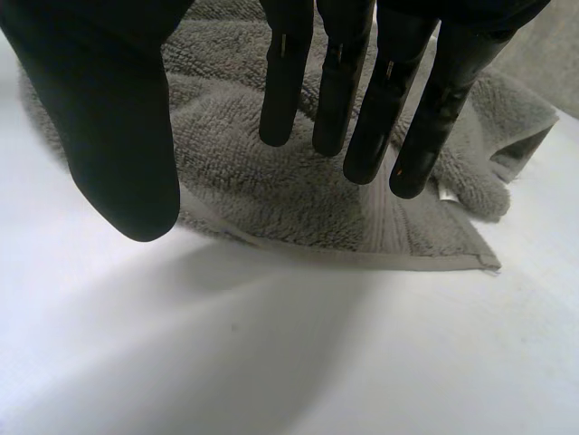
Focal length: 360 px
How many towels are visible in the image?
One towel.

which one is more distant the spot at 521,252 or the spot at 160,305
the spot at 521,252

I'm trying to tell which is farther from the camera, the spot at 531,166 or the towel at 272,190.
the spot at 531,166

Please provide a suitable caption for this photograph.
A black robotic hand is positioned over a grey towel on a white surface.

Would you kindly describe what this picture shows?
The picture shows the black fingers of a robotic hand extending from the top of the view above a crumpled grey towel, which rests on a smooth white surface.

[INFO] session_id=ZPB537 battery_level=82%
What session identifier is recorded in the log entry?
ZPB537

